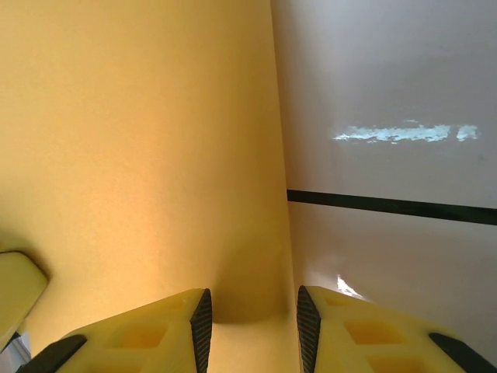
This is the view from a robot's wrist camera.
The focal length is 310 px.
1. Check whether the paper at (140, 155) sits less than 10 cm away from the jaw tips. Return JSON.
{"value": true}
